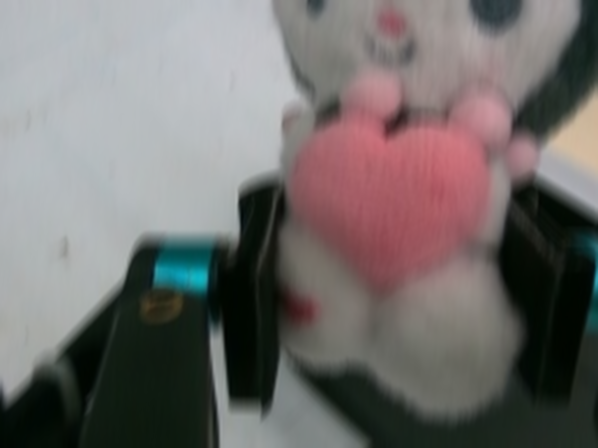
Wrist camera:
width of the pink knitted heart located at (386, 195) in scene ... 28mm
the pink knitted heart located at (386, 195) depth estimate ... 72mm
